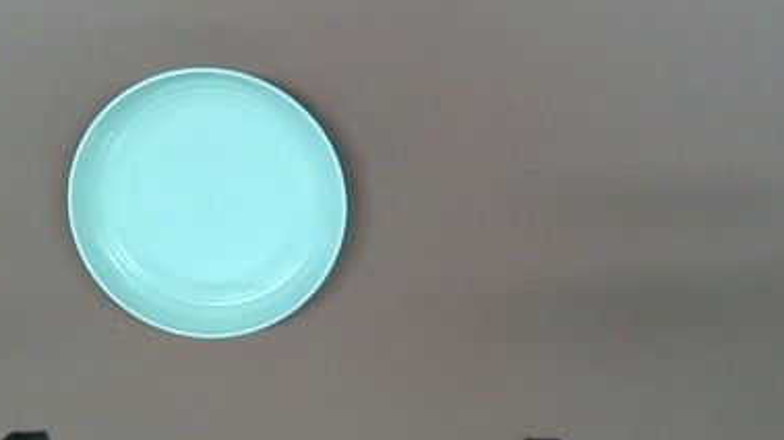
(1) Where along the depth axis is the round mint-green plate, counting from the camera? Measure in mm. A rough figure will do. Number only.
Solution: 589
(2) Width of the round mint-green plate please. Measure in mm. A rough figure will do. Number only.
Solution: 198
